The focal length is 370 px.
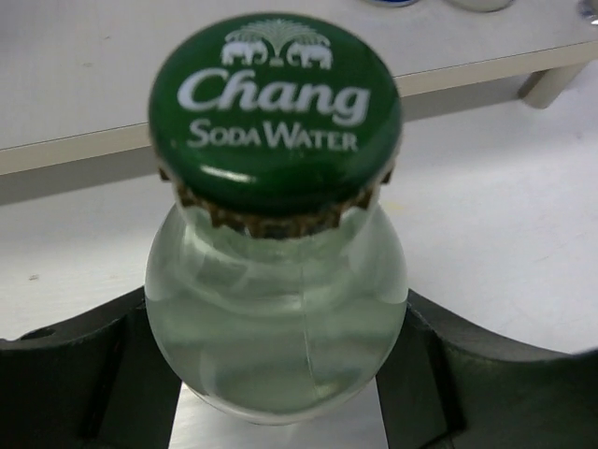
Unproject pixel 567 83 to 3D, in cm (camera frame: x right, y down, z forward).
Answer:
(18.9, -10.0, 25.2)

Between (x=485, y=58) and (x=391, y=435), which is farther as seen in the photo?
(x=485, y=58)

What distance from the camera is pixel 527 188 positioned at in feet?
0.771

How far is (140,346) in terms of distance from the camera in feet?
0.297

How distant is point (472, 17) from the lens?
0.206 meters

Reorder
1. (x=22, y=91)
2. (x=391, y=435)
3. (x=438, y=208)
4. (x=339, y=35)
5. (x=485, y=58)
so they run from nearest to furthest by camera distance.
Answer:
1. (x=339, y=35)
2. (x=391, y=435)
3. (x=22, y=91)
4. (x=485, y=58)
5. (x=438, y=208)

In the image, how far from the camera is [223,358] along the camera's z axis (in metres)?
0.080

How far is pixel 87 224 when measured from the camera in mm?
211

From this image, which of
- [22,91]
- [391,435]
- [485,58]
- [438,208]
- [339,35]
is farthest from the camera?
[438,208]

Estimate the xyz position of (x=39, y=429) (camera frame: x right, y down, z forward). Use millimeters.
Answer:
(-43, 34, 60)

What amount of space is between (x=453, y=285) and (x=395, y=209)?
55mm

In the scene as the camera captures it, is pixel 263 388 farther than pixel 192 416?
No

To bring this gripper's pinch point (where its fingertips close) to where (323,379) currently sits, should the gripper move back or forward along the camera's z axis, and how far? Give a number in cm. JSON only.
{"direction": "back", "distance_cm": 6.8}

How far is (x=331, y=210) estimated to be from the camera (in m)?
0.056

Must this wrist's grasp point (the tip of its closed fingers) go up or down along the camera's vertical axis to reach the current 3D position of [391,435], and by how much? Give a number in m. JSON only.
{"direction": "down", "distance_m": 0.044}

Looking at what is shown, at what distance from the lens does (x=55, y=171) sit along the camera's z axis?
22.5 centimetres

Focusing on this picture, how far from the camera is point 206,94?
0.057 meters

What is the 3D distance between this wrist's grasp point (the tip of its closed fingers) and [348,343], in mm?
70

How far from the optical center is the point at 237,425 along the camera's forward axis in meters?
0.171

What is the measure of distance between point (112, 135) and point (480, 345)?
0.543 ft

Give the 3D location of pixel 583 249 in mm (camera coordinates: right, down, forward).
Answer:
(172, 13, 218)

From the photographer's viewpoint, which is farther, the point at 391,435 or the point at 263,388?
the point at 391,435

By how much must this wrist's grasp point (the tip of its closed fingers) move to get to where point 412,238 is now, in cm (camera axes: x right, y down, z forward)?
(7.4, -1.1, 6.7)

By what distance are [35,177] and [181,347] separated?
202 mm

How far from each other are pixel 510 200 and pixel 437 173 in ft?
0.158

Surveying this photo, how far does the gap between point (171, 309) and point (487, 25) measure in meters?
0.224

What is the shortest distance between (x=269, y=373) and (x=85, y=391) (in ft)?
0.117
